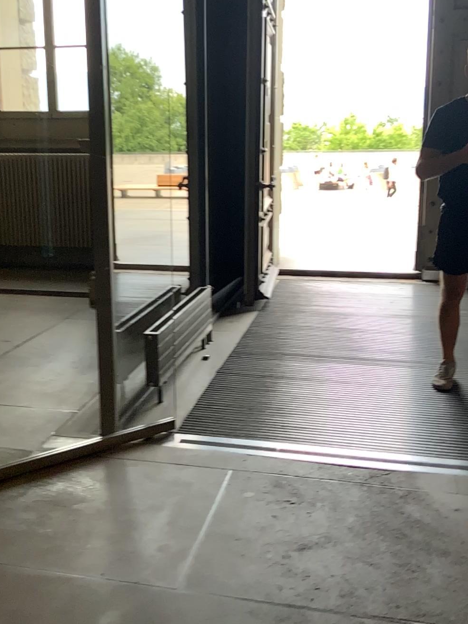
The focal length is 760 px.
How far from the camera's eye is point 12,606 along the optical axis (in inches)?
90.0

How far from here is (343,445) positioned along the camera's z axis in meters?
3.44

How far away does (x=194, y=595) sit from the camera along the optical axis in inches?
92.7

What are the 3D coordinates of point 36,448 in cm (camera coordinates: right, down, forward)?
(-89, 62, 340)

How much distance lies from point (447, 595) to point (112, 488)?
1317 mm

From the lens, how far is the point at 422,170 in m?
3.88

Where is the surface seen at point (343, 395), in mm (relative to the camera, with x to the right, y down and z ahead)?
(579, 438, 4057)

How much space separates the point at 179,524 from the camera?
2761 millimetres

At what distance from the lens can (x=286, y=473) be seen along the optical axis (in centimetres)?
317

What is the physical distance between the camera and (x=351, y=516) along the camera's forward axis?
284cm

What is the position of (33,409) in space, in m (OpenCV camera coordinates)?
(-1.02, 0.50, 3.83)

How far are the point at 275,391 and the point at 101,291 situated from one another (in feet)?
4.03

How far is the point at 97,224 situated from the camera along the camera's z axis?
3.30m

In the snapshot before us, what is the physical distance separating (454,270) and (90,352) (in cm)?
220

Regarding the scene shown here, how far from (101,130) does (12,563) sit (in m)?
1.74

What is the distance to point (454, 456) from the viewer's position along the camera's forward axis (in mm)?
3347
